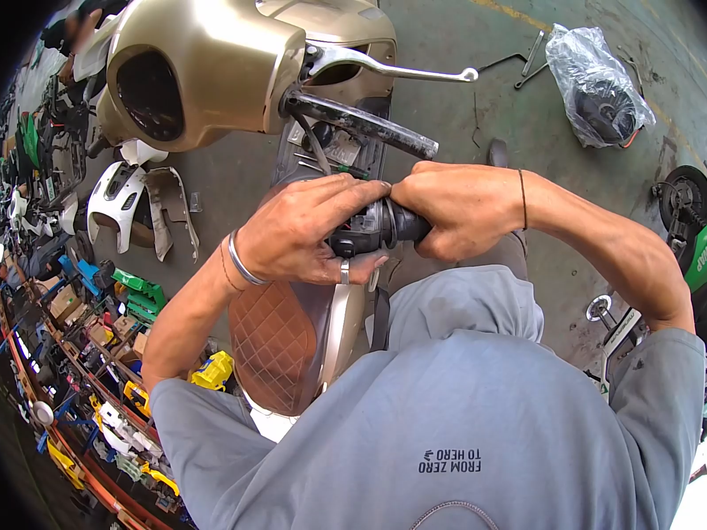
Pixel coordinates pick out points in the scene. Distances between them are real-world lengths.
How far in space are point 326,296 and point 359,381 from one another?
1.357 ft

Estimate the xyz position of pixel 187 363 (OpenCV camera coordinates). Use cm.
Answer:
(-20.0, 11.2, 26.1)

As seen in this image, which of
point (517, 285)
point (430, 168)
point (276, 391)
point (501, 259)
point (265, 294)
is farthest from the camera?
point (276, 391)

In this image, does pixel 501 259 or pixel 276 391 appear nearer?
pixel 501 259

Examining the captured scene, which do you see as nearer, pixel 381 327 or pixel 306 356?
pixel 381 327

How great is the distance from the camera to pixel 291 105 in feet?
0.74

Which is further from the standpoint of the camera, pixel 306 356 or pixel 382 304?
pixel 306 356

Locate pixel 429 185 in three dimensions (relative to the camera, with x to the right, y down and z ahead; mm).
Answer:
(54, -58, 185)

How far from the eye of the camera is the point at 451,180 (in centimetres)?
17.9

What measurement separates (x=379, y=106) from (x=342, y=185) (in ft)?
2.60

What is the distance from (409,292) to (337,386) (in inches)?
10.87

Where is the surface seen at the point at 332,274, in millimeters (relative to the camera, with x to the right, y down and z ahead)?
(-17, 8, 210)

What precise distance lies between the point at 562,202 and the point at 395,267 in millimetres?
534

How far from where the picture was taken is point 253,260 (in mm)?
211

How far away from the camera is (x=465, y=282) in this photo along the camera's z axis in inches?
18.02

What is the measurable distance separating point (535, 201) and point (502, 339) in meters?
0.19

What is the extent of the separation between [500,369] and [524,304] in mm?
248

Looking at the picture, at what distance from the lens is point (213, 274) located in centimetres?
22.9

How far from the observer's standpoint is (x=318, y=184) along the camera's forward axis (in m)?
0.20

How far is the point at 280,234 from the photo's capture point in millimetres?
186

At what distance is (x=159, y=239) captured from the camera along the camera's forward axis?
5.335ft

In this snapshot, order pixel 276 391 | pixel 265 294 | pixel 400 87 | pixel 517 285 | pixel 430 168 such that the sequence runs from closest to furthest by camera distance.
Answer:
1. pixel 430 168
2. pixel 517 285
3. pixel 265 294
4. pixel 276 391
5. pixel 400 87

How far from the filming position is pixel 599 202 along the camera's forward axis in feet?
3.04
